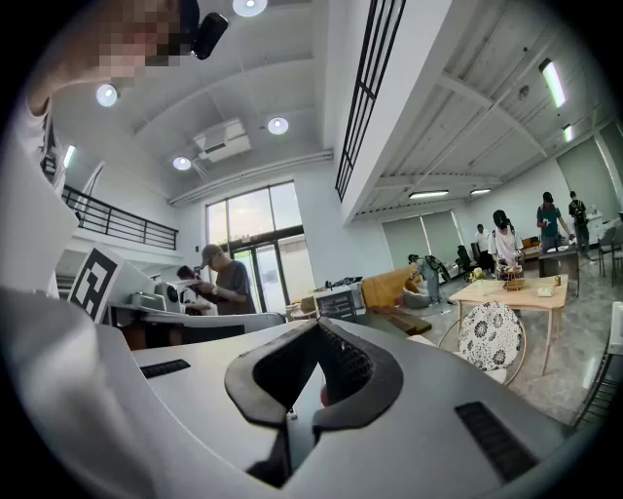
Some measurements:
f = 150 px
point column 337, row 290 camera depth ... 2.7 metres
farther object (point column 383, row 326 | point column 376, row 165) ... Point column 383, row 326
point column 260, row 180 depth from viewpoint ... 4.4 metres
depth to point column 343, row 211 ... 3.8 metres
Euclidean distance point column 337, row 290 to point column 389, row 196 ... 2.6 metres
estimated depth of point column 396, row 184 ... 2.3 metres
